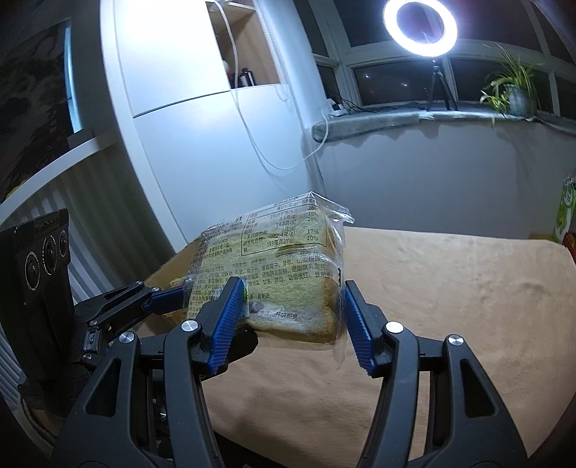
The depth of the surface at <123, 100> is 31cm.
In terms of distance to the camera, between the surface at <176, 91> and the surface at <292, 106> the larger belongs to the surface at <292, 106>.
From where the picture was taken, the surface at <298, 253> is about 11cm away.
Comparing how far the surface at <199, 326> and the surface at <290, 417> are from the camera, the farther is the surface at <290, 417>.
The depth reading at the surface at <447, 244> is 32cm.
